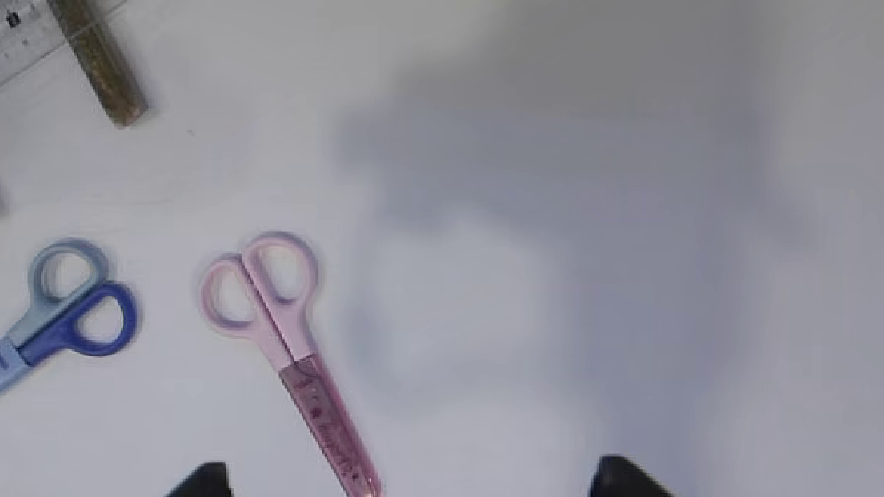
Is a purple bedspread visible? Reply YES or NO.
NO.
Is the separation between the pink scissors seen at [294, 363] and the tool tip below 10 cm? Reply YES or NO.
NO.
